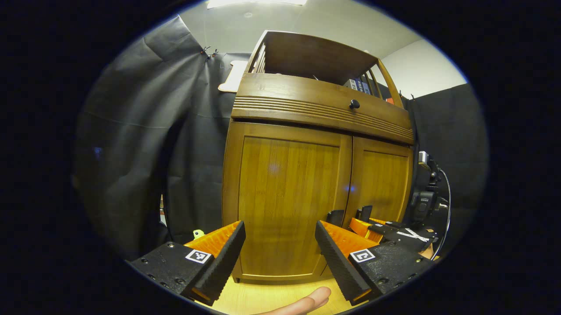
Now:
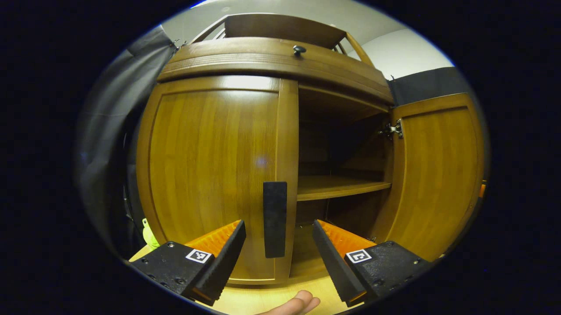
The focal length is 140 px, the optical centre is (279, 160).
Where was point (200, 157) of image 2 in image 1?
[286, 194]
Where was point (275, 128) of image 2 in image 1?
[336, 175]
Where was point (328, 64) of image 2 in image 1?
[372, 117]
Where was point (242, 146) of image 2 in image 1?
[316, 187]
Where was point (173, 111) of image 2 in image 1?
[260, 156]
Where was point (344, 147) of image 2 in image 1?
hidden
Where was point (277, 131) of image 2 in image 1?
[338, 177]
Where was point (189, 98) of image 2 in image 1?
[275, 146]
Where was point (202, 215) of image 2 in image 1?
[280, 232]
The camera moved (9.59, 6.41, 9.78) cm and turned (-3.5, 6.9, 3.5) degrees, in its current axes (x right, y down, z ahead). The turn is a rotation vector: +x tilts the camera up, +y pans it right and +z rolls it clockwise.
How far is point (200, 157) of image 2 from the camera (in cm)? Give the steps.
In image 1: (286, 194)
Lens distortion: too large to triangulate
Depth by eye ≈ 17.3 cm
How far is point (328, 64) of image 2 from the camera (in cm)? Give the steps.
In image 1: (372, 117)
Lens distortion: too large to triangulate
Depth by eye ≈ 21.5 cm
